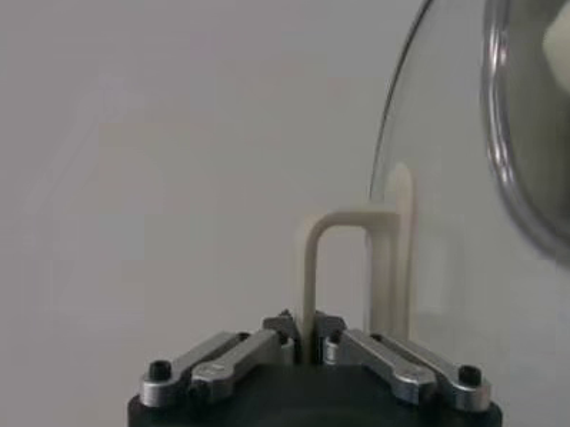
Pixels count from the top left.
Please tell me the depth of pixel (x=217, y=259) as seen from the camera. [centimetres] Round it. -> 54 centimeters.
Distance of pixel (x=82, y=9) from the lens (centimetres)? Round it. -> About 55 centimeters from the camera.
How far into the scene is pixel (x=27, y=182), counting from the camera (centimetres)? Round it. -> About 57 centimeters from the camera.
What depth would a depth sensor at the camera report for pixel (x=120, y=359) (centimetres)? Round it. -> About 56 centimeters from the camera.
depth of pixel (x=92, y=346)
[centimetres] Round it. -> Around 56 centimeters.
Say how far pixel (x=92, y=313) is from pixel (x=120, y=359). [centimetres] Round it. -> I get 6 centimeters.
How much distance separates the camera from pixel (x=283, y=80) (centimetres)? Round it. -> Estimated at 53 centimeters.
